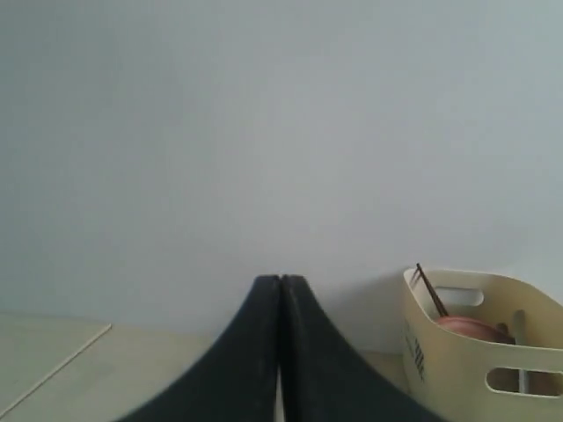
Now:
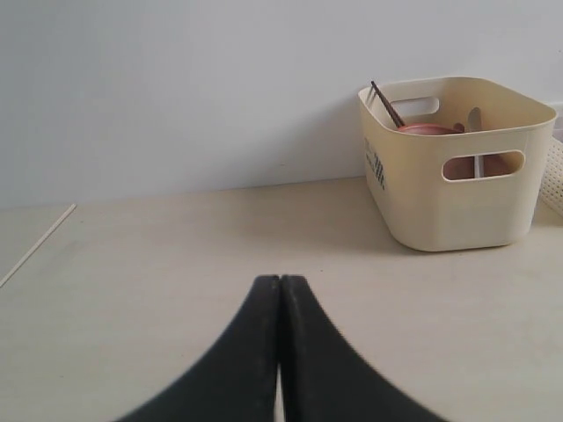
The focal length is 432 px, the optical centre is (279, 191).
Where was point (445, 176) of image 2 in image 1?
[489, 384]
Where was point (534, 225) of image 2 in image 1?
out of view
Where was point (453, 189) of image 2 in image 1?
[497, 400]
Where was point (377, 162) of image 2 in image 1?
[418, 349]
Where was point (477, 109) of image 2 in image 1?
[522, 311]
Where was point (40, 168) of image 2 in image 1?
[92, 285]
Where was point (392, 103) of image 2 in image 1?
[436, 288]
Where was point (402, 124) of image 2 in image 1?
[445, 313]
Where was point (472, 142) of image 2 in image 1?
[517, 355]
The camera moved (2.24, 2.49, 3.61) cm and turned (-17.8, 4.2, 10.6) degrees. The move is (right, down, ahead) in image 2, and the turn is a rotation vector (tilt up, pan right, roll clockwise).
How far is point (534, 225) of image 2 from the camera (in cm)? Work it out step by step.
Same point in image 1: out of view, so can't triangulate
Depth ~ 51.0 cm
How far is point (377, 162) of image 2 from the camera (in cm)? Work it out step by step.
Same point in image 1: (418, 349)
Lens distortion: small
Without the rotation = (418, 349) rotated by (17.8, -4.2, -10.6) degrees = (390, 184)
Parallax in y = 184 - 162 = 22 px
Pixels from centre = 184 - 191 = -7 px
Depth = (focal length * move down - pixels from centre * move ahead) / parallax = (432 * 2.49 - (-7) * 3.61) / 22 = (1075.68 - (-25.27)) / 22 = 1100.95 / 22 = 50.0 cm
